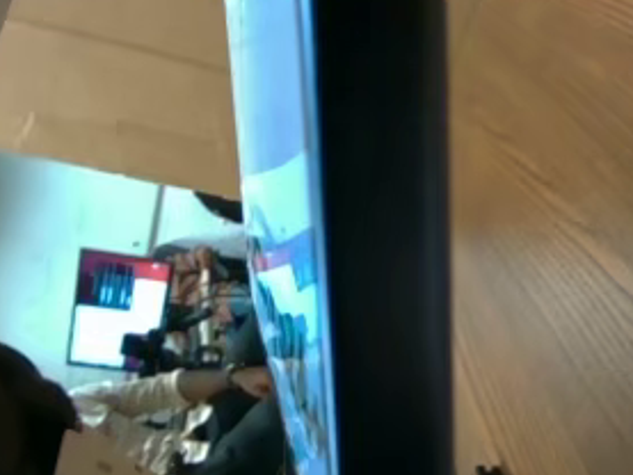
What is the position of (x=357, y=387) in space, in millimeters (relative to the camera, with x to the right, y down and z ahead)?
(3, 12, 57)

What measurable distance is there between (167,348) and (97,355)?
1.192 ft

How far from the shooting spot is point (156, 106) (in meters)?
0.783

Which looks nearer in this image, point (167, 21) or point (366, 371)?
point (366, 371)

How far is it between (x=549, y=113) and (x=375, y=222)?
22.77 inches

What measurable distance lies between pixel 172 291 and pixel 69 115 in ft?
6.147

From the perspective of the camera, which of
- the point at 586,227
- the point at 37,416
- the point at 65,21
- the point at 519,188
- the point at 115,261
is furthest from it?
the point at 115,261

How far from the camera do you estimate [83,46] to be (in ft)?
2.480

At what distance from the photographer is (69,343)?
8.441ft

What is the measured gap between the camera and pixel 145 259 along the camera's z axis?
100.99 inches

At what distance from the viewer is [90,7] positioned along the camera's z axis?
0.745 m

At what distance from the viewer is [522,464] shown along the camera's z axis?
54.6 centimetres

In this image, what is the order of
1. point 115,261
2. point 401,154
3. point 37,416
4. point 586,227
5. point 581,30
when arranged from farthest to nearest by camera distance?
point 115,261 > point 581,30 > point 586,227 > point 37,416 > point 401,154

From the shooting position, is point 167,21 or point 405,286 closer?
point 405,286

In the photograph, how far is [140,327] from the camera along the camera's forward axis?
8.396 feet

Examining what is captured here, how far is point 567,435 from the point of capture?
1.626ft

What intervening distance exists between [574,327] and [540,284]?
60 mm

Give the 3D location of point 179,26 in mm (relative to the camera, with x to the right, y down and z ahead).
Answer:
(-138, -213, 758)

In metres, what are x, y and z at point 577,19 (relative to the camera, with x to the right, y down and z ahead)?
(0.204, -0.170, 0.580)

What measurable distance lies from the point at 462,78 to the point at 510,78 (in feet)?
0.363

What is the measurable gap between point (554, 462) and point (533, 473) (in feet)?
0.084

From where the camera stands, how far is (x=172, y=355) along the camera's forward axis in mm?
2360
